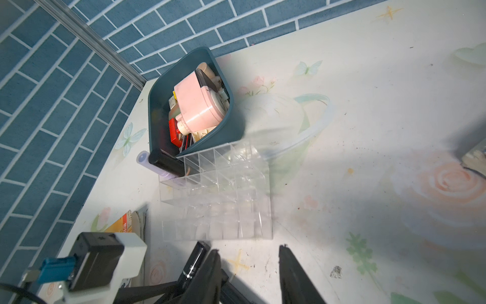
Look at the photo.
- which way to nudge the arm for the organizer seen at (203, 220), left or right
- The organizer seen at (203, 220)? left.
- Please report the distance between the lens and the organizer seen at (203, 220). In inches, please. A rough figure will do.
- It's roughly 10 inches from the lens.
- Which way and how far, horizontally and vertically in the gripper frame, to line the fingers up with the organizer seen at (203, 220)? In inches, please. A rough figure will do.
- You'd move 3 inches to the left and 4 inches down.
